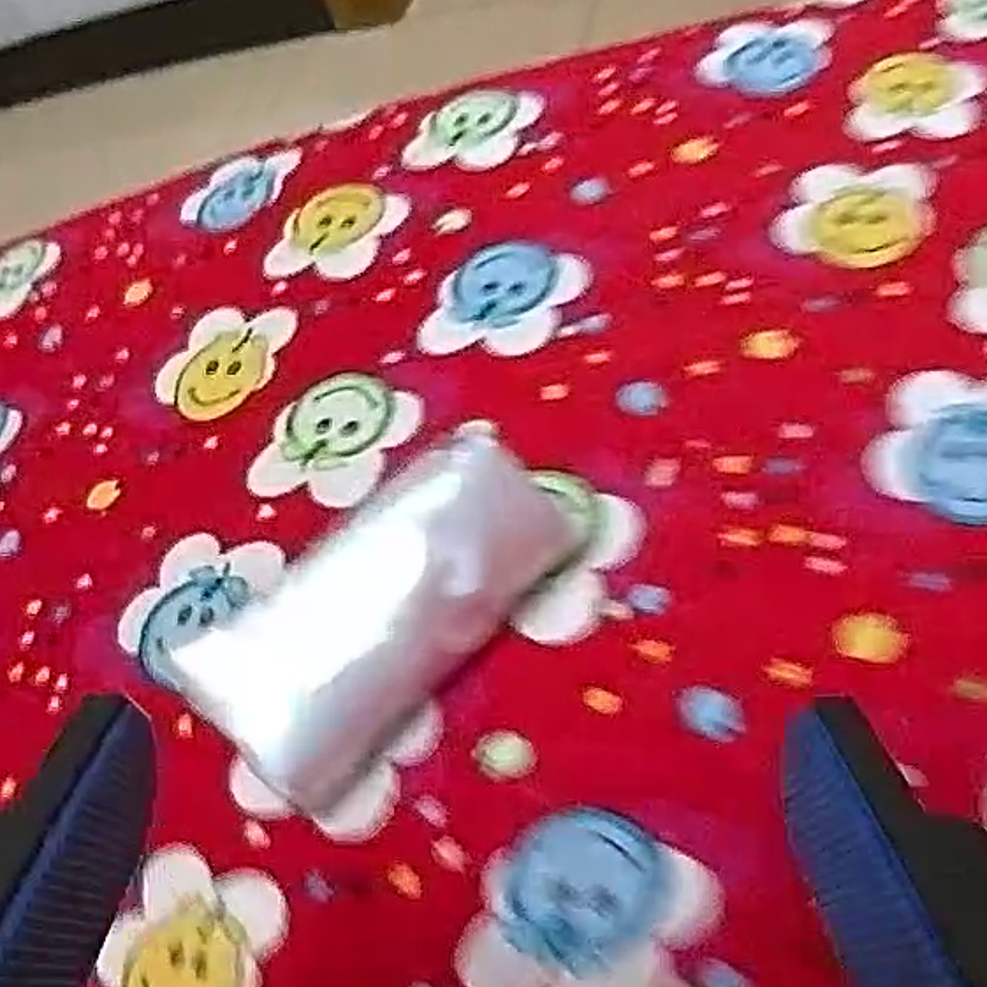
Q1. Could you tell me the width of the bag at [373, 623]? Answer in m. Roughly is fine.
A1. 0.03 m

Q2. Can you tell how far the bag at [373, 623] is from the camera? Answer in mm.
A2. 180 mm

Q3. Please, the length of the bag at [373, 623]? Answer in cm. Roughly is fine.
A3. 7 cm

